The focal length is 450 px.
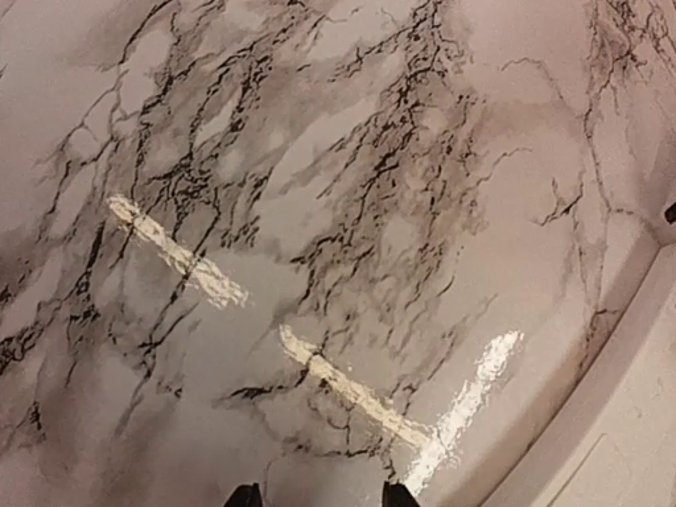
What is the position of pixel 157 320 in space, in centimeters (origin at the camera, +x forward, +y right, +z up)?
(11.2, -4.8, -1.8)

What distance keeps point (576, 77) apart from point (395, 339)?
0.135 metres

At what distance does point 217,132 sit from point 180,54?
3.2 centimetres

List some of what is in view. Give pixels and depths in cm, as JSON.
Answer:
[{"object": "remote", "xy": [626, 474], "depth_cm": 10.9}]

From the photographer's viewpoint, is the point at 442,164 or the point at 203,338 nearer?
the point at 203,338

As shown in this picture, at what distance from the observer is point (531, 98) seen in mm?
152

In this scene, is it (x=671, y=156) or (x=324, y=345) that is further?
(x=671, y=156)

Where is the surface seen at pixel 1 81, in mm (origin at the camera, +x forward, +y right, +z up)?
(114, -113, 60)

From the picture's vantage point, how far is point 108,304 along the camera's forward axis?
110 millimetres

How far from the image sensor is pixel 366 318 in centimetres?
12.4

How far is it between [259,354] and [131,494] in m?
0.055

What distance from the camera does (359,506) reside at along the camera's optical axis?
11.3 cm

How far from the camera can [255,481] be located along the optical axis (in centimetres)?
10.9

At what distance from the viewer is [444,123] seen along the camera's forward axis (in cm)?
14.1

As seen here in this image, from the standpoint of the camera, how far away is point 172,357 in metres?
0.111

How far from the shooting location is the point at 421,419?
121 mm

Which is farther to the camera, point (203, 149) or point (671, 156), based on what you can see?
point (671, 156)

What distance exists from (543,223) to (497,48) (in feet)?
0.231
